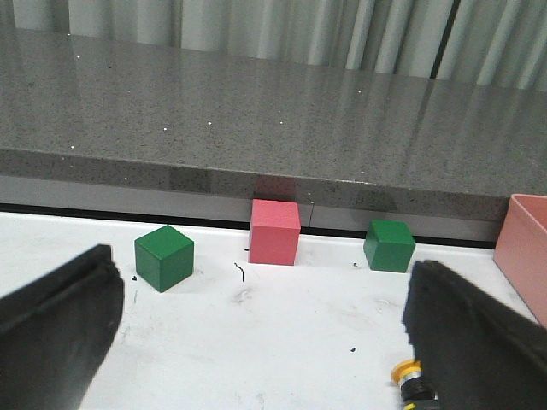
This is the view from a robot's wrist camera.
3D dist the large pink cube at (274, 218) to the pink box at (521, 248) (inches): 12.6
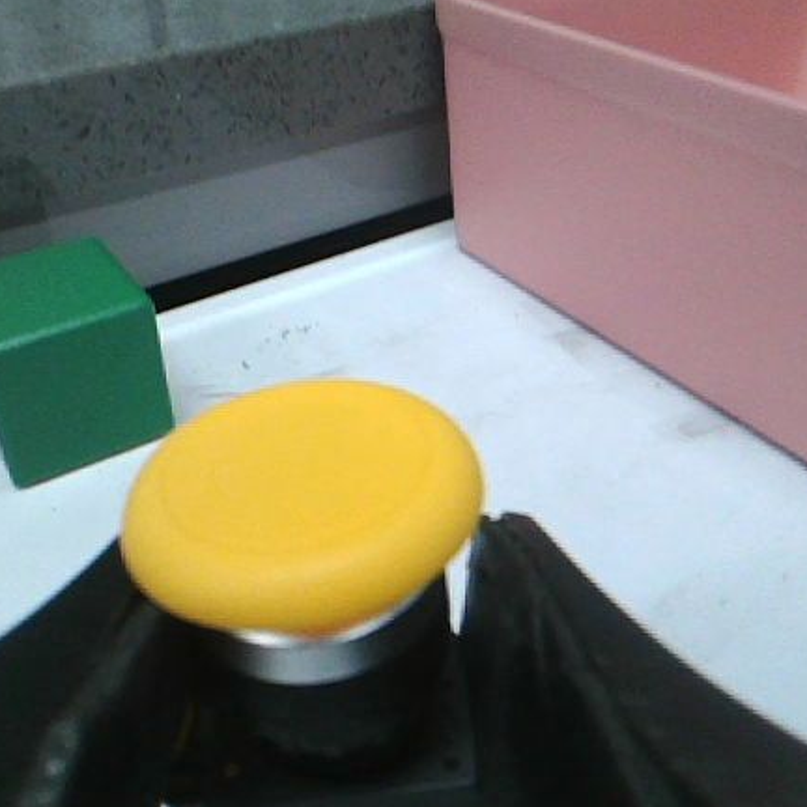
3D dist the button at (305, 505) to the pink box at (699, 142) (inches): 7.8
